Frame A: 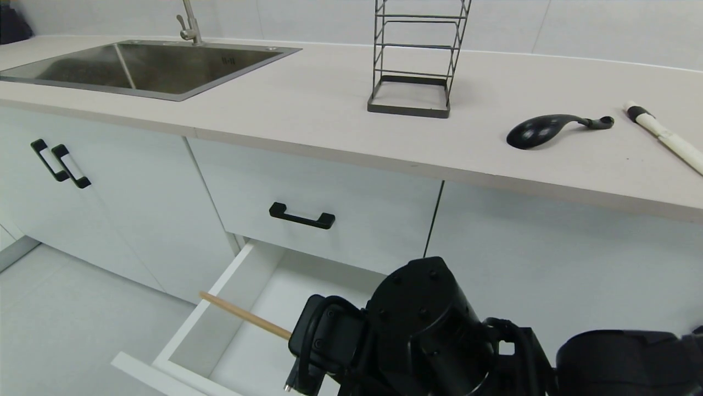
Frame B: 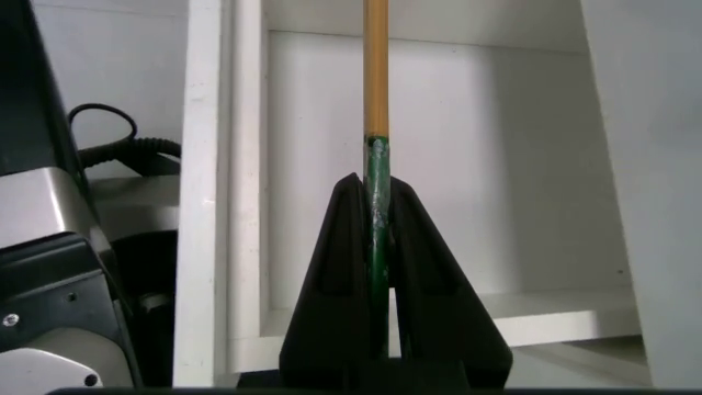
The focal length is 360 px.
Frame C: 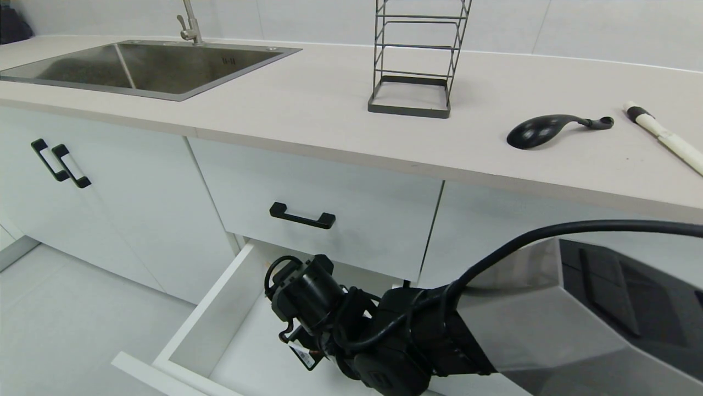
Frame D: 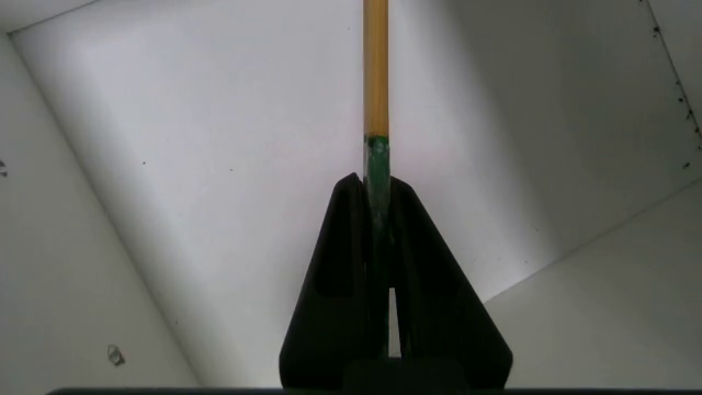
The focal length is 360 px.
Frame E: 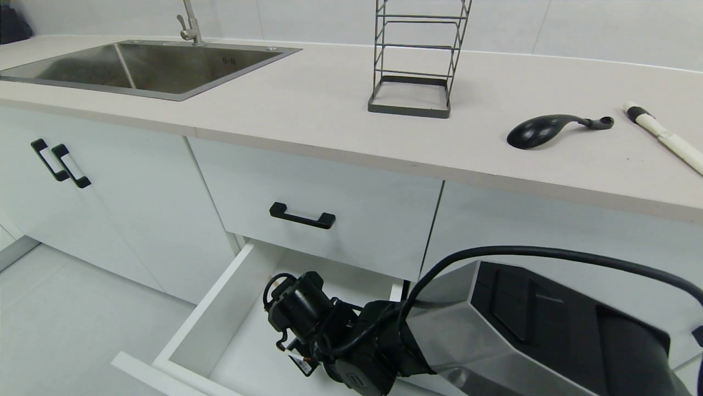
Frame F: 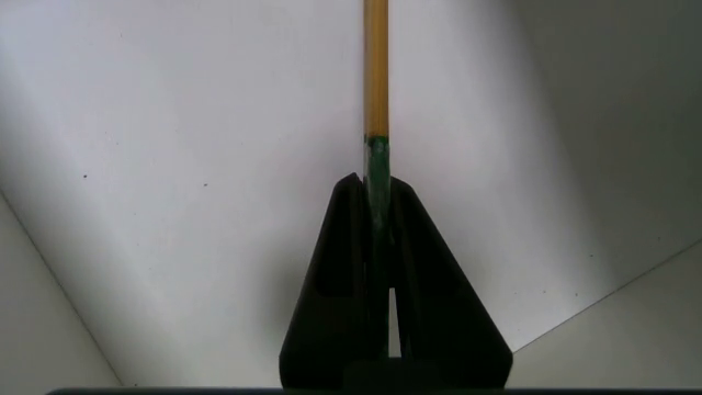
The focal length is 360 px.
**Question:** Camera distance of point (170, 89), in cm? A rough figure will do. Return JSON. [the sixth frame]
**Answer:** {"value_cm": 16}

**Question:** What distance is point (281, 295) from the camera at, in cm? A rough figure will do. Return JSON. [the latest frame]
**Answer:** {"value_cm": 17}

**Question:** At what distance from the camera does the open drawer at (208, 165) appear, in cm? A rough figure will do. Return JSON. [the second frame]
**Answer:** {"value_cm": 18}

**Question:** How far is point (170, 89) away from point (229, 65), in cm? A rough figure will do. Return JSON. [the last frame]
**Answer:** {"value_cm": 3}

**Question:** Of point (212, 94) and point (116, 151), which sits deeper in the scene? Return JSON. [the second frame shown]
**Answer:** {"value": "point (116, 151)"}

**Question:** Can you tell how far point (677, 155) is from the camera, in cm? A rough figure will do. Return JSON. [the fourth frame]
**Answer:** {"value_cm": 23}

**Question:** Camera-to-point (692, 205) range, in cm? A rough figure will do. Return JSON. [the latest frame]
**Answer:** {"value_cm": 18}

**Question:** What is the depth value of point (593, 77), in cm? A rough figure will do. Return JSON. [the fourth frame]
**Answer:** {"value_cm": 22}

